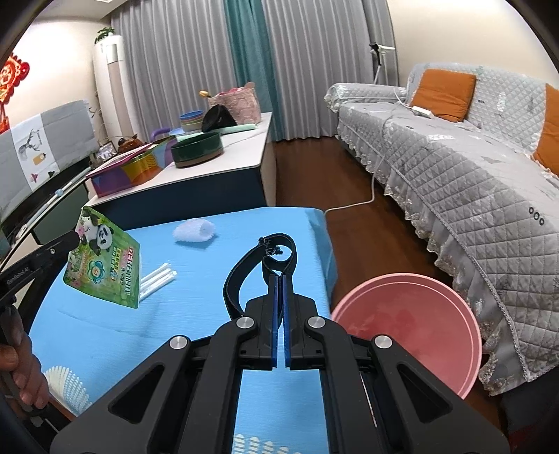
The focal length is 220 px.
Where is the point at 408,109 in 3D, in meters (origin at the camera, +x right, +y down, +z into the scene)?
(0.866, -0.804, 1.082)

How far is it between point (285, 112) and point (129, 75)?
1.853 metres

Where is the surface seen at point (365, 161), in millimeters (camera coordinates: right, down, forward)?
(495, -389, 1126)

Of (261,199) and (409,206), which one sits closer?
(261,199)

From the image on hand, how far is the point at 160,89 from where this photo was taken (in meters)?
1.696

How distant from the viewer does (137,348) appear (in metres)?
0.220

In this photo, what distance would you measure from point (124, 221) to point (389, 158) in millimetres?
1014

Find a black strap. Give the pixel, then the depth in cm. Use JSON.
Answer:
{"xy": [245, 269], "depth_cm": 13.1}

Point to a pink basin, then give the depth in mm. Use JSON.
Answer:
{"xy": [409, 328], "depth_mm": 333}

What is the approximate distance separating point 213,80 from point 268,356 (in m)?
2.360

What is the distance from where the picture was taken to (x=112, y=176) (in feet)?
1.451

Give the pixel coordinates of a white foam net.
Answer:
(194, 231)

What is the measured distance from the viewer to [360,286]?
30.6 cm

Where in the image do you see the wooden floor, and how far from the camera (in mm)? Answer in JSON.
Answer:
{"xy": [353, 206], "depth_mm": 1007}

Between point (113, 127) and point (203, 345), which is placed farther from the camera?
point (113, 127)

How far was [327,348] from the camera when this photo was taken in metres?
0.064

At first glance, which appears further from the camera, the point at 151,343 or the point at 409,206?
the point at 409,206

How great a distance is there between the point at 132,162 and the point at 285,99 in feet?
6.162

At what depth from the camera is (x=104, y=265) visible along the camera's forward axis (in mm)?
182

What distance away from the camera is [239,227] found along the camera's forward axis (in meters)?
0.421

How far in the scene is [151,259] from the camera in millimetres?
378
